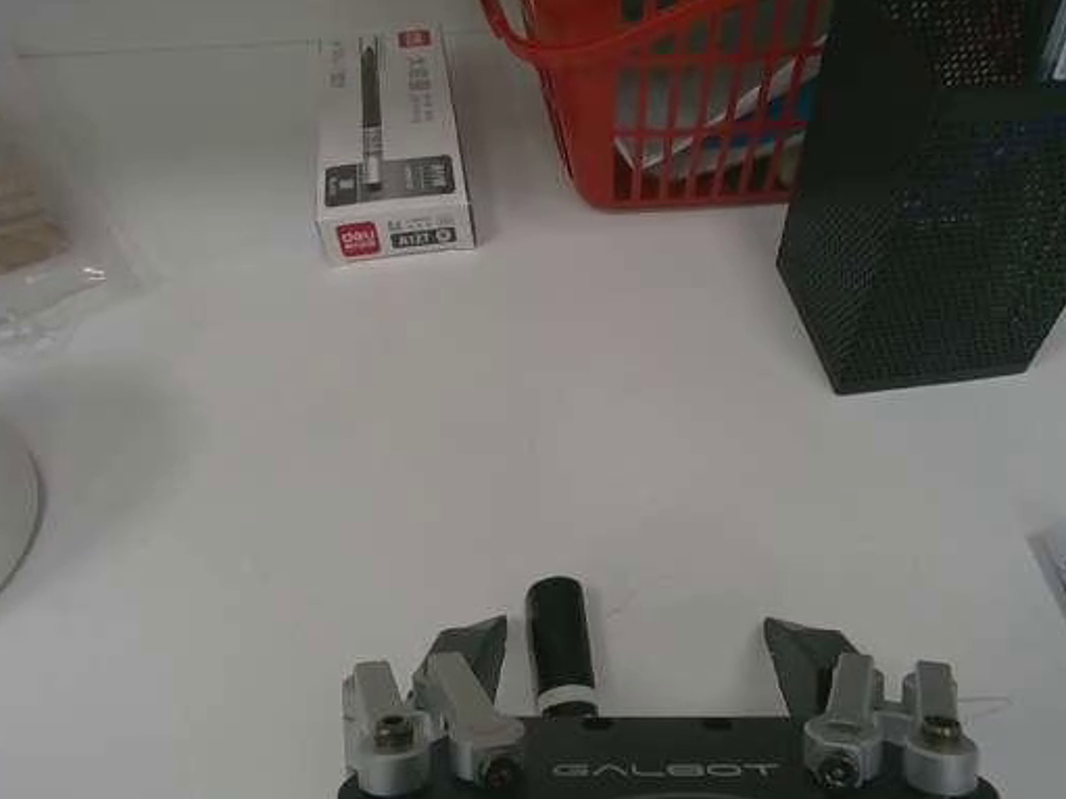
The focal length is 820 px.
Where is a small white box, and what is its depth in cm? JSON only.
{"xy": [391, 195], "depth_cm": 30.2}
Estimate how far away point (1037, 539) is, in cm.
23.8
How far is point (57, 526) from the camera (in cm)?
23.5
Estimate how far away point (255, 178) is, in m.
0.329
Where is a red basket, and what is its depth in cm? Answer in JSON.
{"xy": [679, 59], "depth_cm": 27.8}
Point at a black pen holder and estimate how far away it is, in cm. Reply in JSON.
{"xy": [962, 195], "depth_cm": 22.1}
